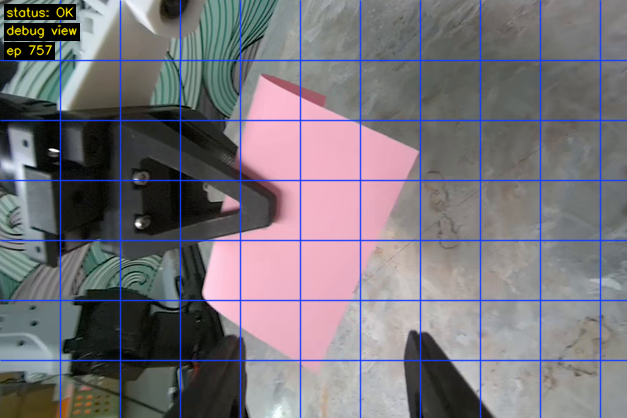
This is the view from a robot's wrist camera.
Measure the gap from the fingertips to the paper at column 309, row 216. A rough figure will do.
7 cm.

